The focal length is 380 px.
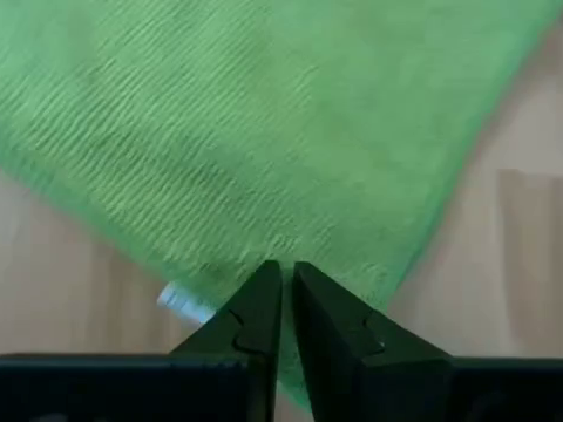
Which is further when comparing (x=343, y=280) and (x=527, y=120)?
(x=527, y=120)

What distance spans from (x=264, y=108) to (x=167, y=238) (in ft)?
0.167

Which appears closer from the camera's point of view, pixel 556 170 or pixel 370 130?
pixel 370 130

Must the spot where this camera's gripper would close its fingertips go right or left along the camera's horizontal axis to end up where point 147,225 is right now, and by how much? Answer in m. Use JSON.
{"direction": "left", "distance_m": 0.041}

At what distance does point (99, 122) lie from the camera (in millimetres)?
107

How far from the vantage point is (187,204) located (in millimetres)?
109

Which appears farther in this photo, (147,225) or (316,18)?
(316,18)

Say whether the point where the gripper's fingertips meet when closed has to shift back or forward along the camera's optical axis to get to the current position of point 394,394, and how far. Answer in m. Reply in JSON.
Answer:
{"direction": "back", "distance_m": 0.063}

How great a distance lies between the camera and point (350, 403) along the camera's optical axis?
0.062 m

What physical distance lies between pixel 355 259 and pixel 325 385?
0.169ft

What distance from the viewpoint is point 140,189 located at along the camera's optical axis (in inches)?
4.20

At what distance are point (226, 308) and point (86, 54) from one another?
0.295ft

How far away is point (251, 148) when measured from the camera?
4.61 inches

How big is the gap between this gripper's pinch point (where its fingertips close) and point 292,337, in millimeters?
17

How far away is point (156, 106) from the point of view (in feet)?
0.368

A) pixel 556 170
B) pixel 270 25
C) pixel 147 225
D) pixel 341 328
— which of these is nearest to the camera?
pixel 341 328

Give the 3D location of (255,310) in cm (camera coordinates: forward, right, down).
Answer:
(7.4, -0.5, 1.9)

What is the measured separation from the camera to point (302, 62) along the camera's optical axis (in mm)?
127

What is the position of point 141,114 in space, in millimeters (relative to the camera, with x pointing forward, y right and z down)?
(110, -42, -29)

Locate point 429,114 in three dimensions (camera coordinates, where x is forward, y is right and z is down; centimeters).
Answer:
(13.9, 5.3, -3.5)

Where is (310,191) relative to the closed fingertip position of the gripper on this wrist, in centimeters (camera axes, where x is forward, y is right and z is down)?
(1.0, 0.5, -2.6)

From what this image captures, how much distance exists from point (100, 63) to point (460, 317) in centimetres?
13.9

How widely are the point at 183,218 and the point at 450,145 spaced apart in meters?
0.098

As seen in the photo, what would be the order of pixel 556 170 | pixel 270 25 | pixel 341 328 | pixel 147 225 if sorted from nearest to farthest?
pixel 341 328
pixel 147 225
pixel 270 25
pixel 556 170

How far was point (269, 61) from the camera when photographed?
0.409ft

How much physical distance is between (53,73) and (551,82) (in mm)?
184

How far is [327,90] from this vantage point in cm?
12.8
